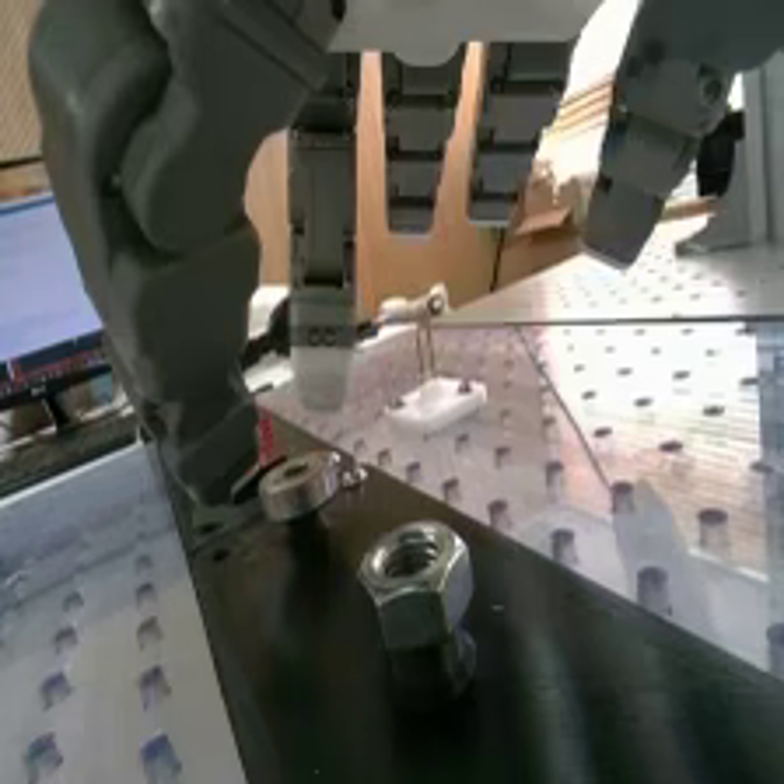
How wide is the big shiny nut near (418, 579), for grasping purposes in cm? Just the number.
1.7
